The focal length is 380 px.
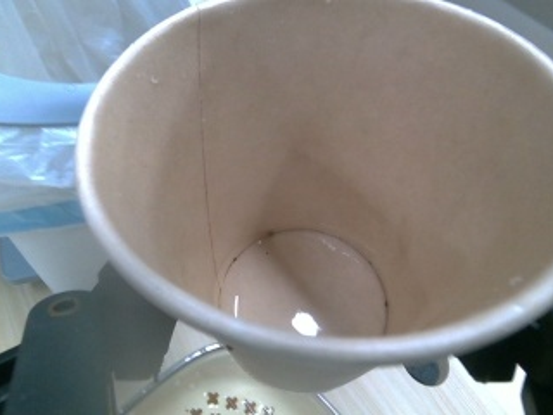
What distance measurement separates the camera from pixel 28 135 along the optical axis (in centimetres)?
13.2

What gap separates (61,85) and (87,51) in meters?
0.181

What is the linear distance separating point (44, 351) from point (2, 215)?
143 millimetres

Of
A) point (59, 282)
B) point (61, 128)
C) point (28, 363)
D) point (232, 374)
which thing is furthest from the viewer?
point (59, 282)

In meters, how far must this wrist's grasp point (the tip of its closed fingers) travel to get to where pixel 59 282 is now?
0.228

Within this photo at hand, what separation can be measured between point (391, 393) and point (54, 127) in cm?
30.1

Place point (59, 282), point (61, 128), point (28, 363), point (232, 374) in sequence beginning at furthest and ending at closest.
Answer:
point (59, 282)
point (232, 374)
point (61, 128)
point (28, 363)

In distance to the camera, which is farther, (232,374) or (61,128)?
(232,374)

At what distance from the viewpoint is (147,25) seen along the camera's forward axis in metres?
0.277

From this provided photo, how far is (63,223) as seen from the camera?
17.8cm

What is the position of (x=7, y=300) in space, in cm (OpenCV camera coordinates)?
(-23.4, 8.0, 31.7)

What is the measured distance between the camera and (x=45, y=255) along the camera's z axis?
22.9 cm

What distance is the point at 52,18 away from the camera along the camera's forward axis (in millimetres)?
256

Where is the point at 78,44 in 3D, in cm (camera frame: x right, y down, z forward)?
(-15.0, -12.4, 27.7)

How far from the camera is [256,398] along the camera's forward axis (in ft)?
0.721

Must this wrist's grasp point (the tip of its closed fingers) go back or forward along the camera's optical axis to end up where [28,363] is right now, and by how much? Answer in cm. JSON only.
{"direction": "back", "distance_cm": 6.1}

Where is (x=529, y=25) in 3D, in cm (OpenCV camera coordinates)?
(80.5, -58.1, 121.5)

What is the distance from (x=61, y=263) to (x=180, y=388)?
0.113 meters

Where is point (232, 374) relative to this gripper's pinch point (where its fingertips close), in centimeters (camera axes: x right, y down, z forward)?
(-3.1, 9.2, 10.7)

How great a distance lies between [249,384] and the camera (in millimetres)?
221

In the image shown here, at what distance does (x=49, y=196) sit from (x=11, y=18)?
0.515ft

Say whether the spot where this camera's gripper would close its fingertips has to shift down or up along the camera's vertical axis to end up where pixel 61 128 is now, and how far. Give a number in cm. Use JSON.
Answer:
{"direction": "up", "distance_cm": 3.5}

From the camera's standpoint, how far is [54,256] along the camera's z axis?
0.760ft

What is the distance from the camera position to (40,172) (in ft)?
0.457

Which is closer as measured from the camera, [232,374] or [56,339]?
[56,339]

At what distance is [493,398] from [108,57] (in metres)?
0.421

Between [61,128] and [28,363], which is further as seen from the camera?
[61,128]
